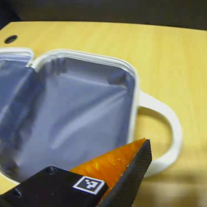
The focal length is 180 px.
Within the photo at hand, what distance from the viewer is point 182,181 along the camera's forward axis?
226 mm

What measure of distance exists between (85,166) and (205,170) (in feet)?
0.676

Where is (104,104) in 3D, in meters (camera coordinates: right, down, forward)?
(0.002, 0.003, 0.308)

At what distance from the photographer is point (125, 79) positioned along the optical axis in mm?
305

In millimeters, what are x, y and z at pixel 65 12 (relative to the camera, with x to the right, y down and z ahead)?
(-160, -304, 513)

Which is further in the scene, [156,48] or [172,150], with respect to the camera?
[156,48]

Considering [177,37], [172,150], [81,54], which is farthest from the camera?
[177,37]

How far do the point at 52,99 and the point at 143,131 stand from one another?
0.176 meters

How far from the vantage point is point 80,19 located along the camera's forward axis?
524mm

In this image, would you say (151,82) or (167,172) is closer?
(167,172)

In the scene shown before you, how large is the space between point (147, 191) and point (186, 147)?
0.104m

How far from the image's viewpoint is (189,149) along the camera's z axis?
0.833ft

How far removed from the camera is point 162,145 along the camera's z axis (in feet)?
0.868

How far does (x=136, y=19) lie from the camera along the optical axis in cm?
48.2

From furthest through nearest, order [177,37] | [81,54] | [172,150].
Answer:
[177,37]
[81,54]
[172,150]

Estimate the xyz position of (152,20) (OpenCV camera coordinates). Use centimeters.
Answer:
(13.1, -28.4, 47.0)

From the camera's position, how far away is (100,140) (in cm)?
27.1

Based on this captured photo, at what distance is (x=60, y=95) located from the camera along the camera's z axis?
1.092 feet

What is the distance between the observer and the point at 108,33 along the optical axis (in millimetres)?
483

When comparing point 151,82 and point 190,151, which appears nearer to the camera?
point 190,151

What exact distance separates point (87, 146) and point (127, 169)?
16.9 centimetres

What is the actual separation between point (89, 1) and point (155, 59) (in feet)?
0.962

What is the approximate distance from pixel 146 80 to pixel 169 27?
0.870 ft
